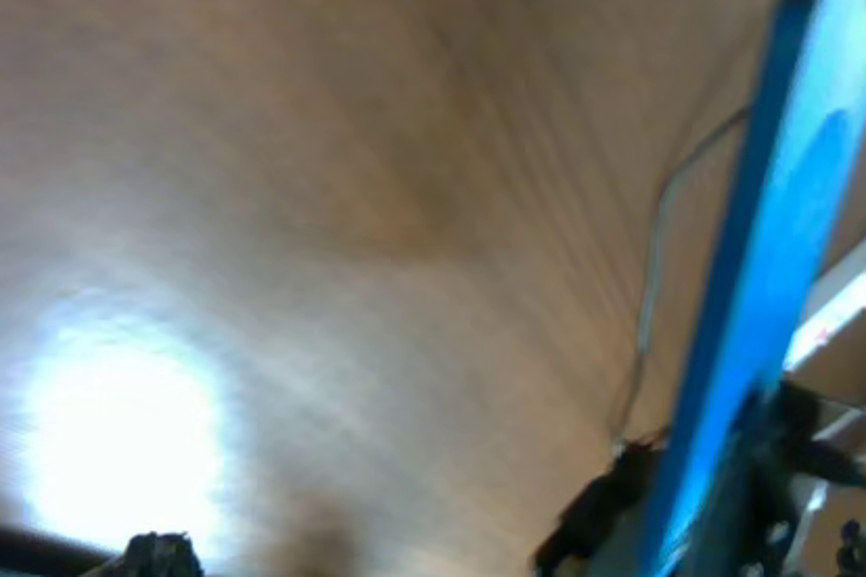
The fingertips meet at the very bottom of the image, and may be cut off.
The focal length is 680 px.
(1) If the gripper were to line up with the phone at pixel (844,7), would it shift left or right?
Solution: Pretty sure it's right.
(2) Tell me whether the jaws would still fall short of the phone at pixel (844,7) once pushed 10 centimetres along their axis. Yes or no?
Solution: No.
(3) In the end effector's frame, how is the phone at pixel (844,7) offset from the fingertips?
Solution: You'd move 6.0 centimetres right, 7.1 centimetres up and 6.8 centimetres forward.
